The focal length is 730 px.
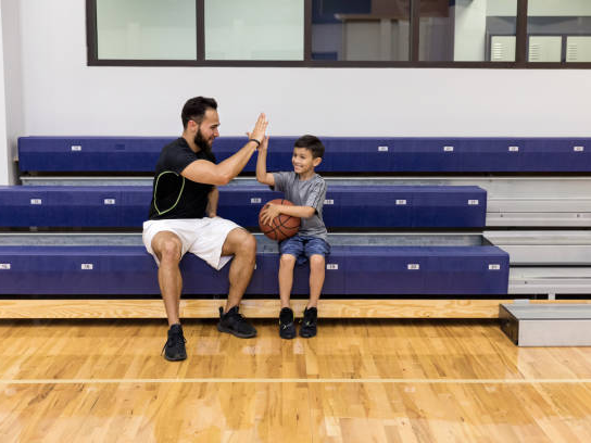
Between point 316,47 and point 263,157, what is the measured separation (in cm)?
192

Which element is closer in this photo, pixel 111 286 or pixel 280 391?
pixel 280 391

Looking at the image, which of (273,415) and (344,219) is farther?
(344,219)

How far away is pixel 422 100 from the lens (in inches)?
191

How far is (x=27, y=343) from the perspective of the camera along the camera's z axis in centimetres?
328

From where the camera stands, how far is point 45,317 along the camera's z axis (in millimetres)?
3566

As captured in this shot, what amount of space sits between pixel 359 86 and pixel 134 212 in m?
1.77

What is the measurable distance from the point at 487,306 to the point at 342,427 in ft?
4.73

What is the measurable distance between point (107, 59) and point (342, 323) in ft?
8.29

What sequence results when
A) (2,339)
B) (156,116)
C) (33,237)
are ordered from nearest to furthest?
(2,339)
(33,237)
(156,116)

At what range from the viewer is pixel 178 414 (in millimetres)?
2508

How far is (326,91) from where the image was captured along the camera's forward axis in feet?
15.8

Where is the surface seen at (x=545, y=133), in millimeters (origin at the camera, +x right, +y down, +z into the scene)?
(1694, -599, 4874)

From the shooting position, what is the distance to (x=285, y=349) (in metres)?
3.21

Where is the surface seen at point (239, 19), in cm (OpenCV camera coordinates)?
(-38, -138, 494)

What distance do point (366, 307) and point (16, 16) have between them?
9.76 feet

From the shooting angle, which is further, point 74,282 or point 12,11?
point 12,11

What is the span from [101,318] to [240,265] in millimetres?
810

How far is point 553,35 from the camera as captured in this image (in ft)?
16.7

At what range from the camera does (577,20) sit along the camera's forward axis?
18.7 feet

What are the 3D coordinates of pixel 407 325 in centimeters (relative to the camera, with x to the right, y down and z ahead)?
(56, 51, 358)

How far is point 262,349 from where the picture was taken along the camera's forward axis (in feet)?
10.5

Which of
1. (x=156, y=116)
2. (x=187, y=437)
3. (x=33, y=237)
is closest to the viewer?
(x=187, y=437)
